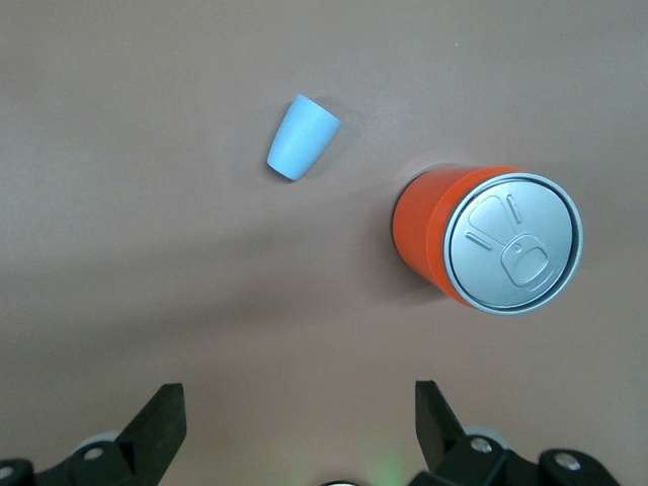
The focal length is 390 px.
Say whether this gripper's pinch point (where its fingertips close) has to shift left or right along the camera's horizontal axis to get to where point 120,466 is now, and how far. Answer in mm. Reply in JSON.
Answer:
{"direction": "left", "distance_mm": 41}

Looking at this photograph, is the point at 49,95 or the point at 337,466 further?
the point at 337,466

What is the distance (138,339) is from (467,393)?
1.908 feet

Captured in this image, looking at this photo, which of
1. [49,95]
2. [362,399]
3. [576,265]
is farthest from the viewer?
[362,399]

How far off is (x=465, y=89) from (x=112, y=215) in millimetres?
580

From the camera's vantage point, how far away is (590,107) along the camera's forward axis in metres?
0.626

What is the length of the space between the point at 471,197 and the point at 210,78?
410mm

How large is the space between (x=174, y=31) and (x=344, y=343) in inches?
21.64

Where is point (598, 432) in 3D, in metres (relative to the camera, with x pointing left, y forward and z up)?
(-0.525, 0.748, -0.363)

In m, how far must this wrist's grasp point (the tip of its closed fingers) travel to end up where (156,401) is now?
0.067

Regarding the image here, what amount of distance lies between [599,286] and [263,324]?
593 millimetres

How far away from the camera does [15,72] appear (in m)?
0.552

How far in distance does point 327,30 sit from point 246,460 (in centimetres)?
73.0

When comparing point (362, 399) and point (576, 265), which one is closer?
point (576, 265)

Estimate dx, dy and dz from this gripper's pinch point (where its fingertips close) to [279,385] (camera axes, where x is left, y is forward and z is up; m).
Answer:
(0.070, 0.513, -0.184)

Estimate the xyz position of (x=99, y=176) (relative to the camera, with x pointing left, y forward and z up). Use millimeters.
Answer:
(343, 588, 103)

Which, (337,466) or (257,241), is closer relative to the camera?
(257,241)

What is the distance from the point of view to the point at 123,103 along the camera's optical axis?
57.2 cm

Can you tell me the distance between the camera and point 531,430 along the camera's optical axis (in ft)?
2.414

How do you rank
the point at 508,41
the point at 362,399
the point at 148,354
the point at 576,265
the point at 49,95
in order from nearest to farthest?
the point at 576,265, the point at 49,95, the point at 508,41, the point at 148,354, the point at 362,399

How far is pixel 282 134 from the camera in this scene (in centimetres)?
56.2

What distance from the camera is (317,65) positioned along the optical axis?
58.5 centimetres

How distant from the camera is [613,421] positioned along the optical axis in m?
0.746

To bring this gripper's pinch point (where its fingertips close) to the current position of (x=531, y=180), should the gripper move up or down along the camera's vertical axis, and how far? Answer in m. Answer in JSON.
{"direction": "up", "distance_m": 0.130}

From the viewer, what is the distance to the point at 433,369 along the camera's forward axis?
69.5cm

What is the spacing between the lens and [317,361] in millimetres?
674

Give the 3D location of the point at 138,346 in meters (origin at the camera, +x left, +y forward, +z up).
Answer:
(0.311, 0.643, -0.169)
